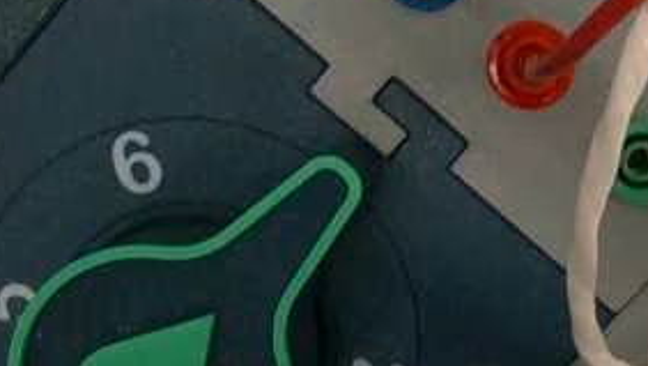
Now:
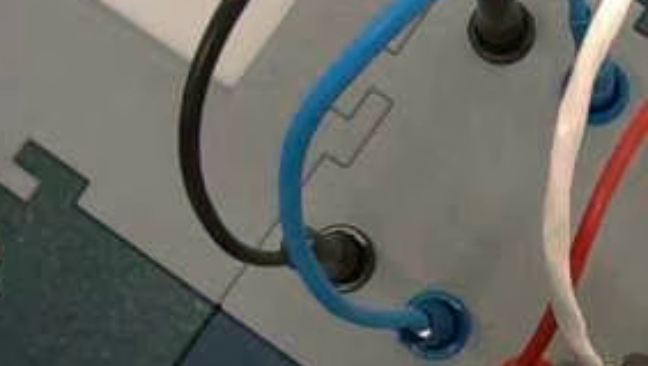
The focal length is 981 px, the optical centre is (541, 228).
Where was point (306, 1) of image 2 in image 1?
out of view
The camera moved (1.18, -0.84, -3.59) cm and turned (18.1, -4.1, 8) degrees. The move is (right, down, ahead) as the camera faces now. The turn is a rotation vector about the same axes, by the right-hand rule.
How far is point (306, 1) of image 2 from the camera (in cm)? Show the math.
In image 1: out of view, so can't triangulate
Depth ≈ 20.3 cm
